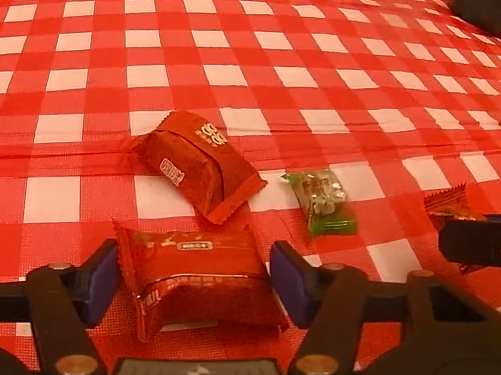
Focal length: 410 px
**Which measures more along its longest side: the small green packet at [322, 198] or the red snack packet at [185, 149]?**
red snack packet

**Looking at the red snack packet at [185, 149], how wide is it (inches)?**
1.4

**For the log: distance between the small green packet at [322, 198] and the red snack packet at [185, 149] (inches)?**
2.8

